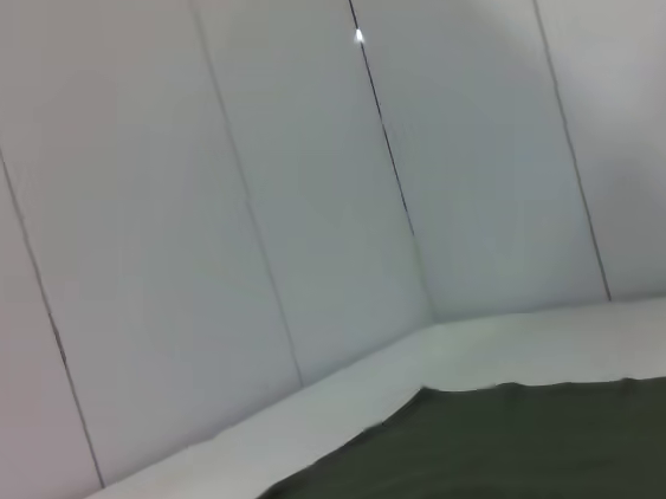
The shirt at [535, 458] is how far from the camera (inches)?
About 25.3 in from the camera.
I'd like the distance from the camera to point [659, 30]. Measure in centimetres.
The depth is 106.8 cm.
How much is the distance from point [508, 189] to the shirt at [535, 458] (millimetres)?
739 mm or so.
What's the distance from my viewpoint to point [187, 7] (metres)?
1.192 m, roughly.
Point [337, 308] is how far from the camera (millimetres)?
It's 1320 mm away.
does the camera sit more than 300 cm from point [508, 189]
No
